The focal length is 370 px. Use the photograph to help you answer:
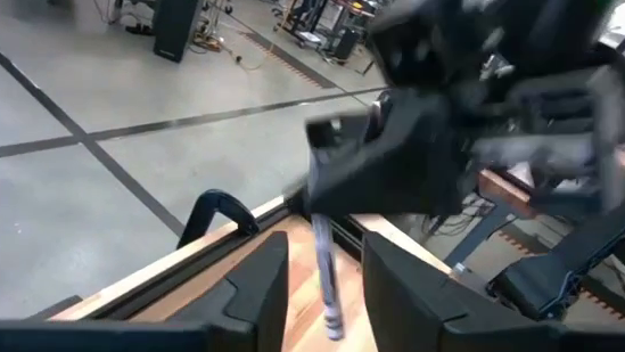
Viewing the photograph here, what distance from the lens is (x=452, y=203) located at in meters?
0.181

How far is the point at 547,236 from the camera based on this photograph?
3588 mm

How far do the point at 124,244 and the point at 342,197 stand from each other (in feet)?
5.087

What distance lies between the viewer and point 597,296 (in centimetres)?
320.6

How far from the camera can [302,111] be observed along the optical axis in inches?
147.07

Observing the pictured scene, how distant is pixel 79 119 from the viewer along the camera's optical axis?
200.7cm

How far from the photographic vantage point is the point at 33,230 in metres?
1.330

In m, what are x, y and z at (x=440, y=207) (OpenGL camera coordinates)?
(0.062, -0.016, -0.183)

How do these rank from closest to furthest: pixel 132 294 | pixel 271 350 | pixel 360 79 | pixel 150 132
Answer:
pixel 271 350 < pixel 132 294 < pixel 150 132 < pixel 360 79

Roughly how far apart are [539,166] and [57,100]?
2.495 m

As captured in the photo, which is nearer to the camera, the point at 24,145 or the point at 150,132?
the point at 24,145

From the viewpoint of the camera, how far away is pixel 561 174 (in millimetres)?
163

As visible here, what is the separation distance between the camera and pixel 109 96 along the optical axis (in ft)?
7.693

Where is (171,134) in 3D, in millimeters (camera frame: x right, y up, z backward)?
(-898, 259, -2302)

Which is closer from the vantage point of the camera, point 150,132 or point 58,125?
point 58,125

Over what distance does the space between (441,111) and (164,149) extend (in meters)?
2.186

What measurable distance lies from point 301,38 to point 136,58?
131.78 inches
